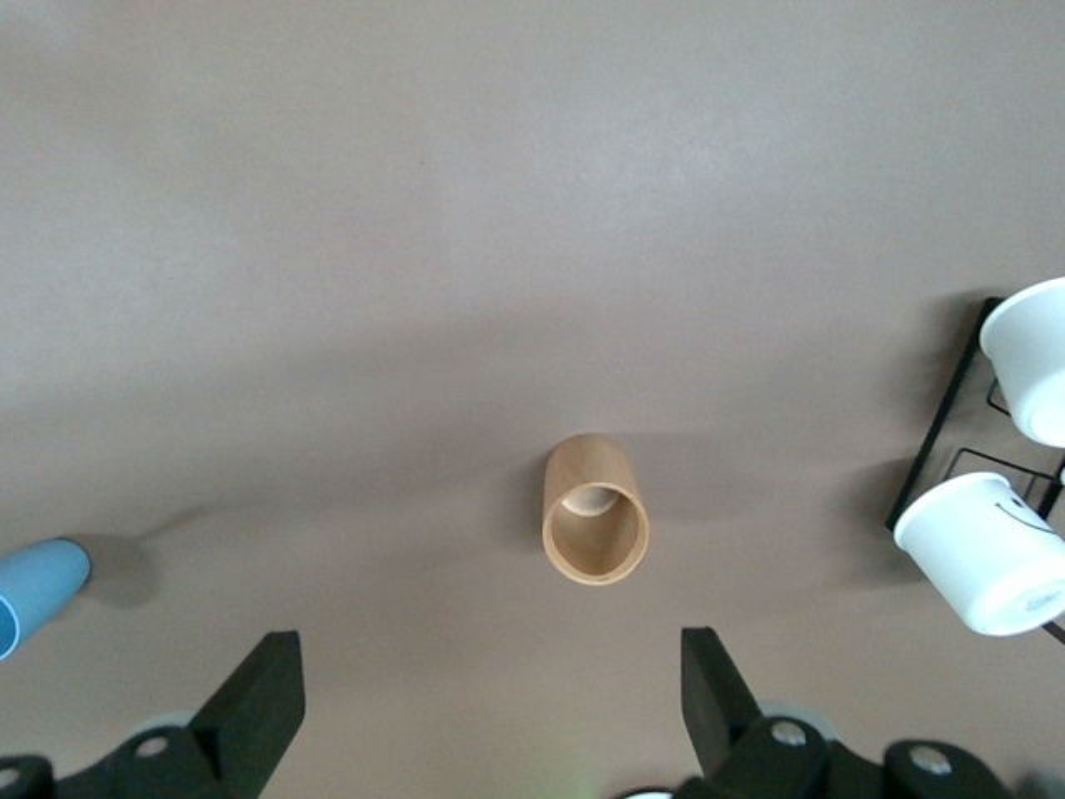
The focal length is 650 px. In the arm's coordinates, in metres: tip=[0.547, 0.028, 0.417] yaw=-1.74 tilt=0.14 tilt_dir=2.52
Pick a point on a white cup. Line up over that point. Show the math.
White cup: at (982, 545)
Going straight down, the gripper lands at: (548, 356)
Gap right in the picture ≈ 0.310 m
Gap up in the picture ≈ -0.112 m
Picture right, in the arm's axes = (cos(yaw), sin(yaw)) = (cos(-1.74), sin(-1.74)) = (-0.168, -0.986)
Picture up, in the arm's axes = (-sin(yaw), cos(yaw)) = (0.986, -0.168)
Move = gap right × picture right + gap up × picture up = 0.310 × (-0.168, -0.986) + (-0.112) × (0.986, -0.168) = (-0.163, -0.287) m
Target = tip + move = (0.547, 0.028) + (-0.163, -0.287) = (0.384, -0.259) m
Distance to move = √((-0.163)² + (-0.287)²) = 0.330 m
Already lined up (within 0.02 m)? 0.330 ≥ 0.02, so no
